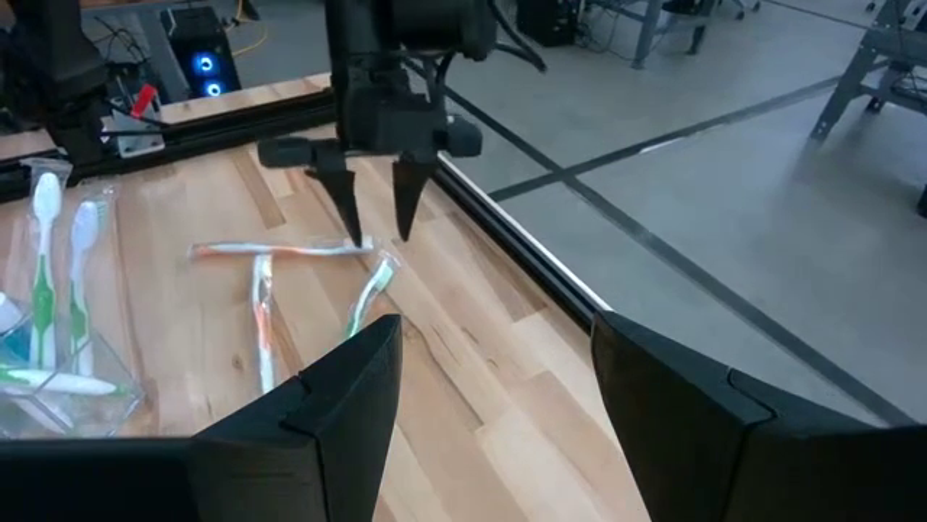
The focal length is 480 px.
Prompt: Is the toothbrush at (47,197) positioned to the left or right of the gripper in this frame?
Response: left

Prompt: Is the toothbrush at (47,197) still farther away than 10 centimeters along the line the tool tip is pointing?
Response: yes

